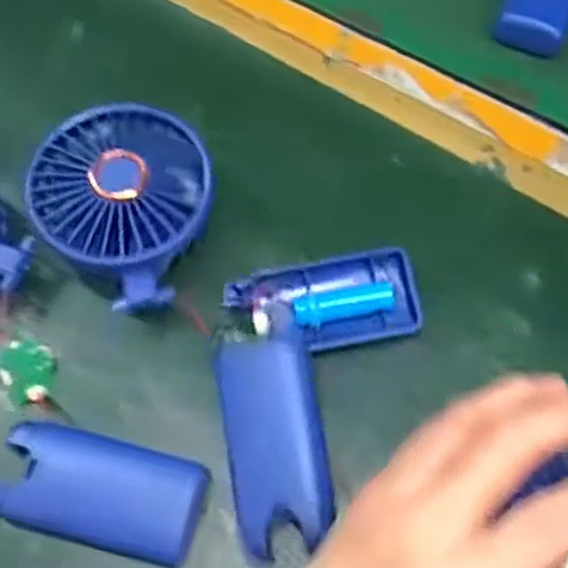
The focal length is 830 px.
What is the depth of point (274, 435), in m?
0.365
